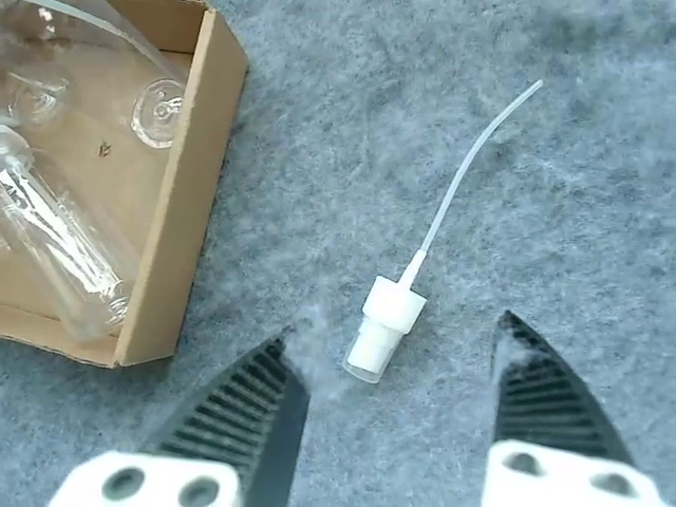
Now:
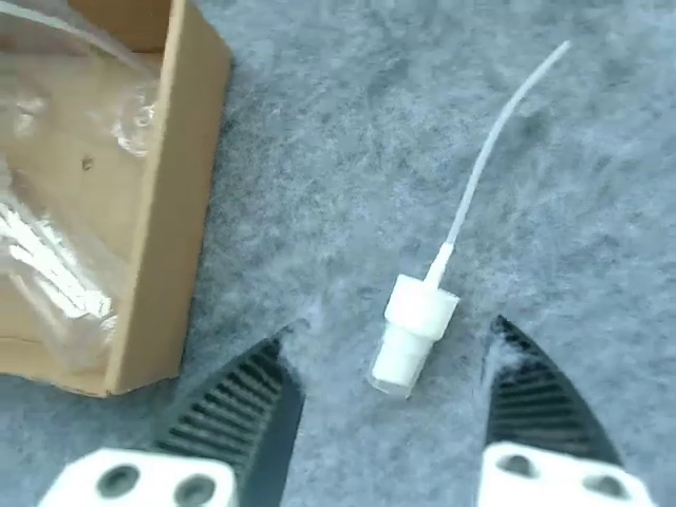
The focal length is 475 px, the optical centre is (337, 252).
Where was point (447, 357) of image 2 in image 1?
[412, 350]
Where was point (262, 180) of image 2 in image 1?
[264, 181]
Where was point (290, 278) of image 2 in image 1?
[282, 271]
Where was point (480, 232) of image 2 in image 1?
[451, 241]
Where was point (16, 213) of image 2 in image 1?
[36, 191]
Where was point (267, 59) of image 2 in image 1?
[279, 69]
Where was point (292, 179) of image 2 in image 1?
[291, 181]
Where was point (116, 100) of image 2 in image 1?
[135, 94]
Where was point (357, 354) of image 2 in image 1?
[336, 340]
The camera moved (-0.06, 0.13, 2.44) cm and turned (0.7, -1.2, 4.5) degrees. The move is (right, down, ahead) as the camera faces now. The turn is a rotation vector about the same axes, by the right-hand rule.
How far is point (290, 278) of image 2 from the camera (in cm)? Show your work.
Match in image 1: (282, 271)
Lens distortion: small
Corrected for the turn = (282, 271) rotated by (-0.7, 1.2, -4.5) degrees = (294, 281)
Shift in x = 294 − 290 = 4 px, too small to triangulate
Depth by eye ≈ 19.8 cm
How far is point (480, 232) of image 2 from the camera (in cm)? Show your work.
Match in image 1: (451, 241)
Lens distortion: small
Corrected for the turn = (451, 241) rotated by (-0.7, 1.2, -4.5) degrees = (461, 237)
Shift in x = 461 − 480 = -19 px
Pixels from centre = 461 − 337 = 124 px
Depth = (focal length × move right − pixels from centre × move ahead) ÷ shift = (475 × (-0.06) − 124 × 2.44) ÷ (-19) = (-28.5 − 302.56) ÷ (-19) = -331.06 ÷ (-19) = 17.4 cm
